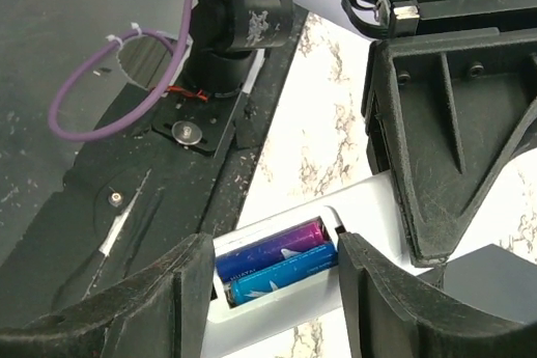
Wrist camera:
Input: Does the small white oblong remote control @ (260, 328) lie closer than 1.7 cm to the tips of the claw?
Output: No
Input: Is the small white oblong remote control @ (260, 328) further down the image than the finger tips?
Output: Yes
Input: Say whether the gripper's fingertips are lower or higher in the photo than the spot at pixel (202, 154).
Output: Lower
